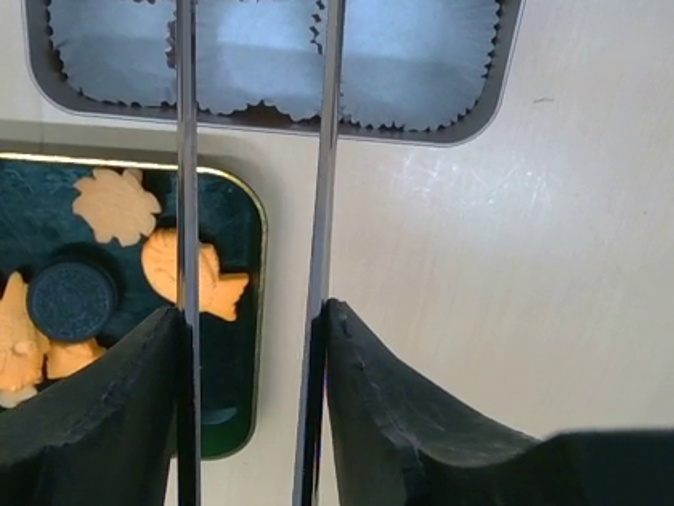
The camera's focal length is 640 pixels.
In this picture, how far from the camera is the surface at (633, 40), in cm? Roughly 28.9 centimeters from the viewpoint.
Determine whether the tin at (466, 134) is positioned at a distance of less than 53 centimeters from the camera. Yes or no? Yes.
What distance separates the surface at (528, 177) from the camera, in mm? I'd estimate 317 millimeters.
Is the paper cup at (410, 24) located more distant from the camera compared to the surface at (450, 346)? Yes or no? No.
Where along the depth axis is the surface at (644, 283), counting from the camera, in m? Close to 0.347 meters.
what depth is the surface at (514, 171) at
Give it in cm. It's 31.6 centimeters away.
